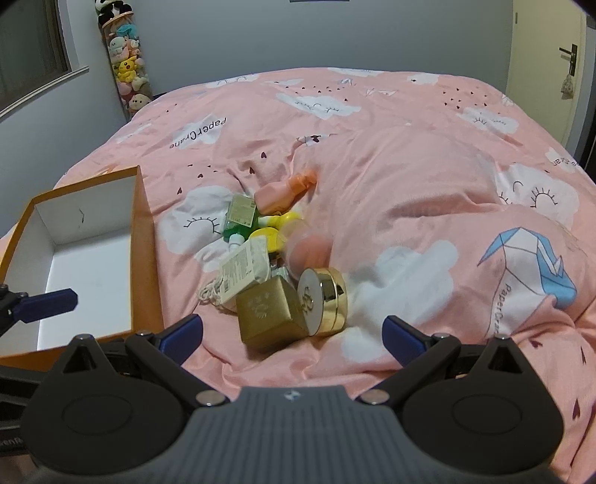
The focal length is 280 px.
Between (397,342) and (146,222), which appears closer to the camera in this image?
(397,342)

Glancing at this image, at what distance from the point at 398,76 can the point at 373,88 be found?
23.6cm

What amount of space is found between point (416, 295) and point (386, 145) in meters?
0.231

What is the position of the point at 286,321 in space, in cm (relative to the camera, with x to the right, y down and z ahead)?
(-0.9, 6.5, 25.1)

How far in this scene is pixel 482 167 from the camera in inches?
11.45

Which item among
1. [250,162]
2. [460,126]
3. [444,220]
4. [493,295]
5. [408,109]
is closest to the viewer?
[493,295]

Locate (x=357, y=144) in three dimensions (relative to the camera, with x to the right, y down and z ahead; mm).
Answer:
(88, -151, 375)

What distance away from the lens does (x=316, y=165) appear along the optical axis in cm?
40.5

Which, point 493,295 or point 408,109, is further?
point 408,109

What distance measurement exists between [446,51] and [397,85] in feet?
4.325

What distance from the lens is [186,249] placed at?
37.0 cm

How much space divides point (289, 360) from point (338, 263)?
0.371 ft

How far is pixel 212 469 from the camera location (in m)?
0.031

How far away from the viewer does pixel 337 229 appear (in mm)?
314

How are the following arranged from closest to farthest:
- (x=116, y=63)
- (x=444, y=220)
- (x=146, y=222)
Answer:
(x=444, y=220) → (x=146, y=222) → (x=116, y=63)

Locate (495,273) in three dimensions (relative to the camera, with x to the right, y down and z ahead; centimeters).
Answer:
(14.9, 1.7, 17.0)

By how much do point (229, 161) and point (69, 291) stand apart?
0.449m

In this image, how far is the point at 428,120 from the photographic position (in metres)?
0.641

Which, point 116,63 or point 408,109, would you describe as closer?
point 408,109

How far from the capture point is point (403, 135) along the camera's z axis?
1.143 ft

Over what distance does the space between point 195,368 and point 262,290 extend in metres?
0.115

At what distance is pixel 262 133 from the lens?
1.872 feet

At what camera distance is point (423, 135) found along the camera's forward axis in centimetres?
33.8
